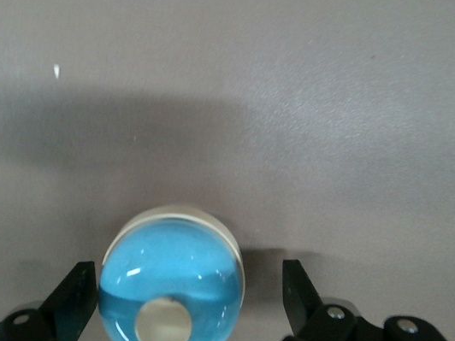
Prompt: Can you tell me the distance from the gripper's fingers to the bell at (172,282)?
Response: Approx. 4.7 centimeters.

